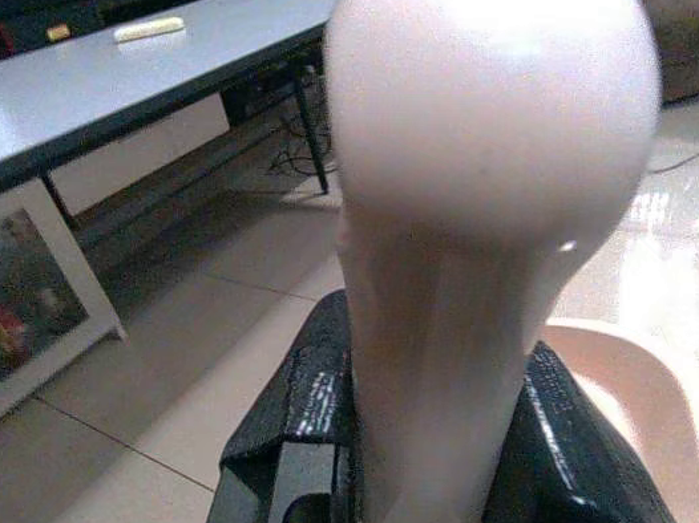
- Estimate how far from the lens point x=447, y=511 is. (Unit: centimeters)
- 6.8 centimeters
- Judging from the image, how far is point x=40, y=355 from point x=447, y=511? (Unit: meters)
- 1.318 meters
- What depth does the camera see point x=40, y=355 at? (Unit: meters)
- 1.182 meters
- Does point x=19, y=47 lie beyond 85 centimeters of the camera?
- yes
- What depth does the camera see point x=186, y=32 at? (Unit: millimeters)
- 879 millimeters
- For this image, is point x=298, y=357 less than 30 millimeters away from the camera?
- no
